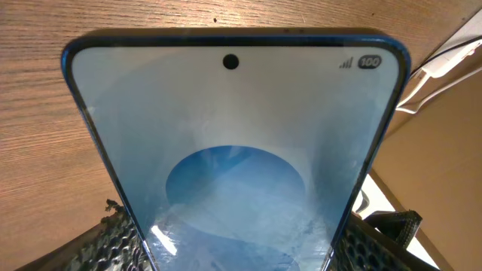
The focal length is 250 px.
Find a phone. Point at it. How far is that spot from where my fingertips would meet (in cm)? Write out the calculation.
Where the fingertips would meet: pixel (239, 222), depth ≈ 9.5 cm
Phone: pixel (236, 115), depth ≈ 6.1 cm
Ahead = object depth - fingertip depth = 6.1 - 9.5 = -3.4 cm
Right of the fingertips ≈ 0.0 cm
Down from the fingertips ≈ -3.9 cm
Straight-line distance = √(ahead² + right² + down²) = √((-3.4)² + 0.0² + (-3.9)²) = 5.2 cm
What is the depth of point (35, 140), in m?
0.142
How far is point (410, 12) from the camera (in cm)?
23.5
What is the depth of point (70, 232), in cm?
25.4
